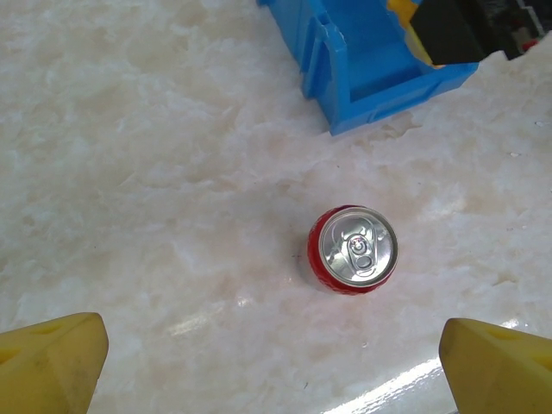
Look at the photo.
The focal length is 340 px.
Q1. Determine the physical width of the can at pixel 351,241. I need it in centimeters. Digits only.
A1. 6.2

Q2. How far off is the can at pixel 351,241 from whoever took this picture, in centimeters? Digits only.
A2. 23.1

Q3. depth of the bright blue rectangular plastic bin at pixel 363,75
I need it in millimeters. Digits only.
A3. 386

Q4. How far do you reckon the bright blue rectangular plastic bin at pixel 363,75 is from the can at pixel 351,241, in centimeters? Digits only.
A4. 24.0

